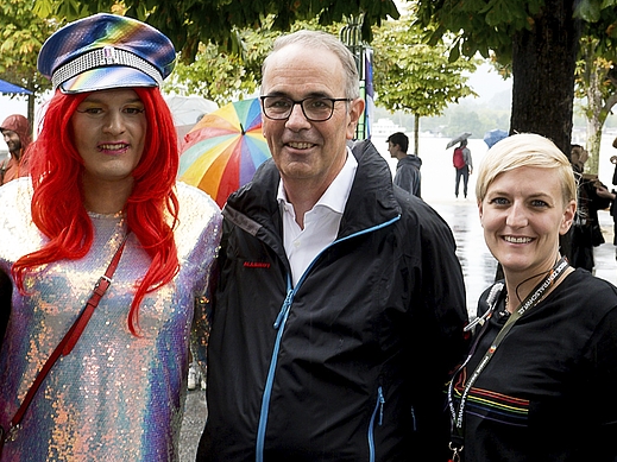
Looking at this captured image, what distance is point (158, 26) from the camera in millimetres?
9778

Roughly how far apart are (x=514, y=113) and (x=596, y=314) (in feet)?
23.4

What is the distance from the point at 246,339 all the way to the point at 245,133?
509 centimetres

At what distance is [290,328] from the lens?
2.52 metres

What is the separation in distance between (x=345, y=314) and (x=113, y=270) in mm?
535

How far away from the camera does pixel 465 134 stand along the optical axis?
35829 millimetres

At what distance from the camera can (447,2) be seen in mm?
8465

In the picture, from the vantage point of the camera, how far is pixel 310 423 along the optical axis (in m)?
2.48

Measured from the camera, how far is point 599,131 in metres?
29.3

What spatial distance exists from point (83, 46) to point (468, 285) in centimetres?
1132

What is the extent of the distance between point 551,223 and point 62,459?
3.91 ft

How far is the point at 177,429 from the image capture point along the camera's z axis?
2682mm

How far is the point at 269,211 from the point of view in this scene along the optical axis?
2679mm

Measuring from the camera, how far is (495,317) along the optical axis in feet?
8.19

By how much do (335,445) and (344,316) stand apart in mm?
282

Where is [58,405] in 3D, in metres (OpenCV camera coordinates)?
(-0.56, 0.39, 2.53)

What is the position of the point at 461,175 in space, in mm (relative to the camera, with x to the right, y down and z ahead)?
(4788, -1744, 35993)

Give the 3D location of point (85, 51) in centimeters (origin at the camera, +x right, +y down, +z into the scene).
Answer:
(-51, -41, 260)
